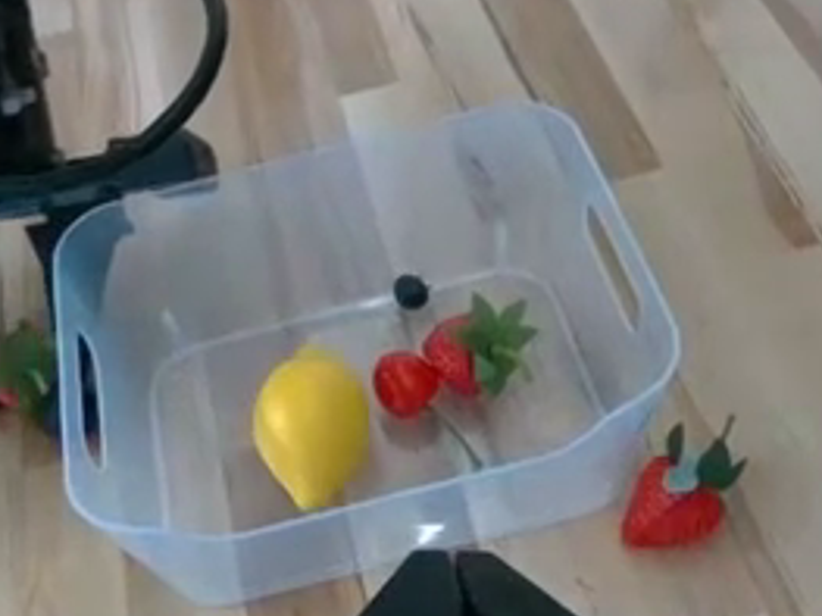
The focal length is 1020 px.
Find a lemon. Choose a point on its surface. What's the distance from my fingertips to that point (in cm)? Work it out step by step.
Where the fingertips would meet: pixel (471, 606), depth ≈ 11.0 cm
Lemon: pixel (310, 426), depth ≈ 35.8 cm
Forward = object depth - fingertip depth = 35.8 - 11.0 = 24.8 cm
Right of the fingertips ≈ -3.3 cm
Down from the fingertips ≈ -2.0 cm
Straight-line distance = √(forward² + right² + down²) = √(24.8² + (-3.3)² + (-2.0)²) = 25.1 cm
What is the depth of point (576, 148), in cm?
39.8
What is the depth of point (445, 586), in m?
0.095
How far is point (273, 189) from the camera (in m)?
0.440
